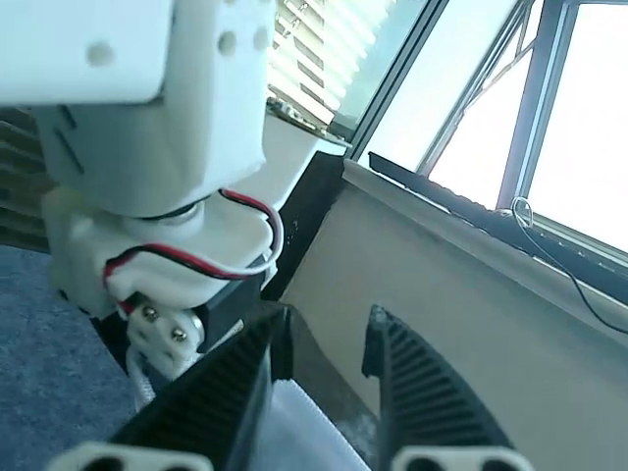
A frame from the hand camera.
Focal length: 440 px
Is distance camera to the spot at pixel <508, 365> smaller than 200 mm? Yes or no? no
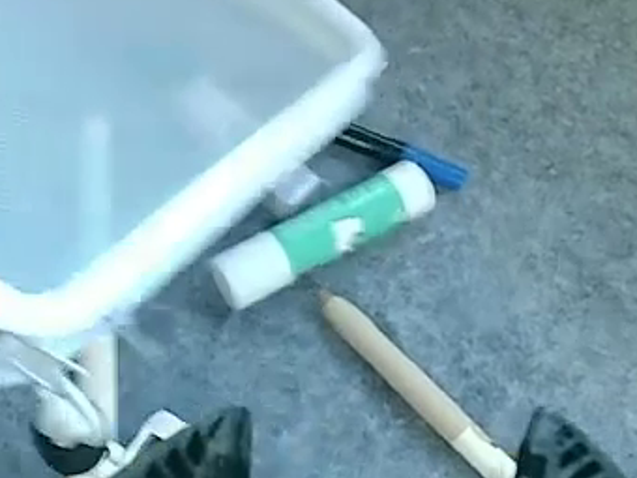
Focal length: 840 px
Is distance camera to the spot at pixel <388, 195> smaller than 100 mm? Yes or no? no
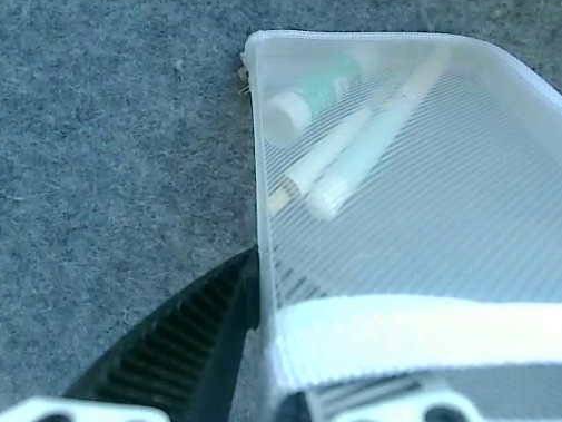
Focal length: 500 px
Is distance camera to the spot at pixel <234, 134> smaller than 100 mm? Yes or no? no
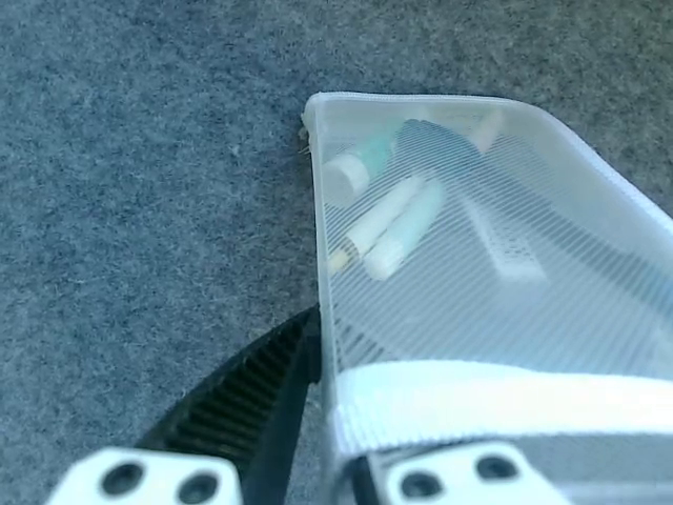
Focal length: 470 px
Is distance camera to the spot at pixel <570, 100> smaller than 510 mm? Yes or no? yes
